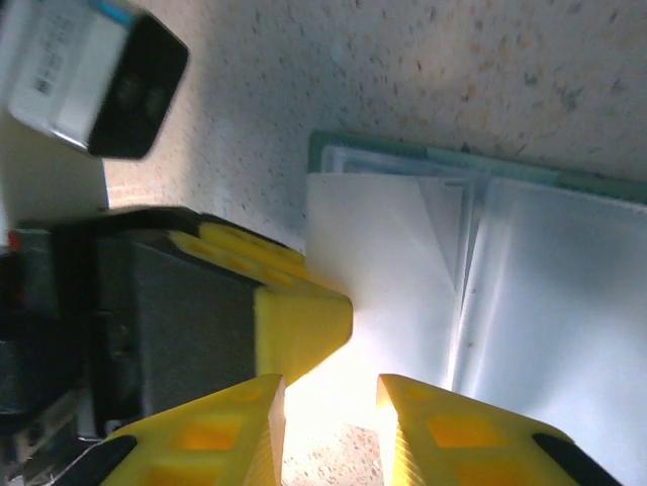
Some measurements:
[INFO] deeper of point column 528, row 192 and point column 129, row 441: point column 528, row 192
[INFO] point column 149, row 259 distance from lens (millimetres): 105
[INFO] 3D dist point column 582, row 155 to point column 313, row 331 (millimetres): 87
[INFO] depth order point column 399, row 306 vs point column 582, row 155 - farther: point column 399, row 306
